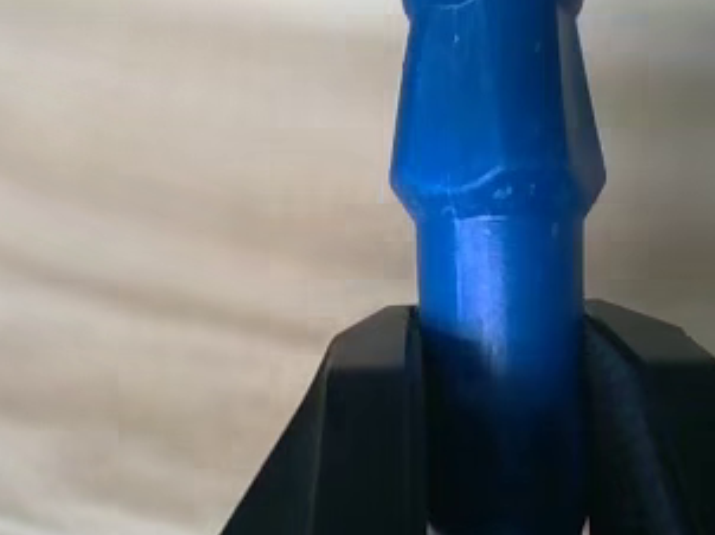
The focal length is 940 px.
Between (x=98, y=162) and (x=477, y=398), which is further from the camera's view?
(x=98, y=162)

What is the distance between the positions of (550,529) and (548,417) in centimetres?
1.0

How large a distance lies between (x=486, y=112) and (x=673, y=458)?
39 millimetres

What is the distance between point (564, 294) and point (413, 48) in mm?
31

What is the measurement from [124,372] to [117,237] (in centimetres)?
3.0

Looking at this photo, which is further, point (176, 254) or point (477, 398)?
point (176, 254)

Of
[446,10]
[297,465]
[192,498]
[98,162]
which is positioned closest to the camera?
[297,465]

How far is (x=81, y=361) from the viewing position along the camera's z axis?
194 millimetres

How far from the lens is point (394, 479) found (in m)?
0.068

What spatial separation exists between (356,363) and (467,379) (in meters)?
0.013

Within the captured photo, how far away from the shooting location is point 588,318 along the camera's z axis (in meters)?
0.094

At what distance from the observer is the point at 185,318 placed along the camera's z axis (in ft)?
0.635

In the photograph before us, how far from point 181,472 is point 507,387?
11.0 centimetres

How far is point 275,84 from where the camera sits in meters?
0.207

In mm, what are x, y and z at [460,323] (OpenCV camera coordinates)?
(10, 5, 90)

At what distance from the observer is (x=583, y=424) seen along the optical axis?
9.1 centimetres

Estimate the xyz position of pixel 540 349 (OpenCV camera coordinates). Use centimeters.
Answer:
(1.8, 0.8, 8.9)

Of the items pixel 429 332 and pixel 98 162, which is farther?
pixel 98 162

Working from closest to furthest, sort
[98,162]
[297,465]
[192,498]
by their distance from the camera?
[297,465] → [192,498] → [98,162]

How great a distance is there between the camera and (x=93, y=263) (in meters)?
0.202

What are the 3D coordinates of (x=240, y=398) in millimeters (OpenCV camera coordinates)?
(-23, 26, 187)

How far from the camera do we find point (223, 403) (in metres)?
0.187

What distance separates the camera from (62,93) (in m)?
0.217
